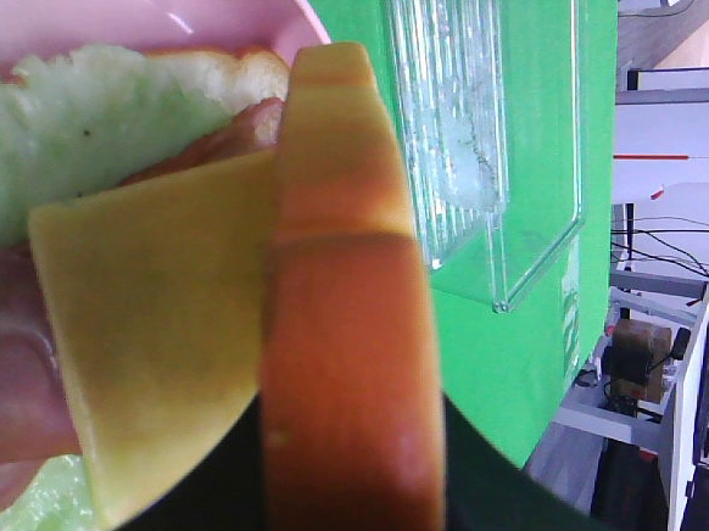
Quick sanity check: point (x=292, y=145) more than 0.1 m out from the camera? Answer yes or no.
no
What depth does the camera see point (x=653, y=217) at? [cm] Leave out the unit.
362.4
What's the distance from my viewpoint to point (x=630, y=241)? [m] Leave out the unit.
3.572
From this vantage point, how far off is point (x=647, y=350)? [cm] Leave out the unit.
385.3
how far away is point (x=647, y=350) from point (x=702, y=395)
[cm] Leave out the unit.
211.1
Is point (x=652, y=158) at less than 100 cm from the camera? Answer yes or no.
no
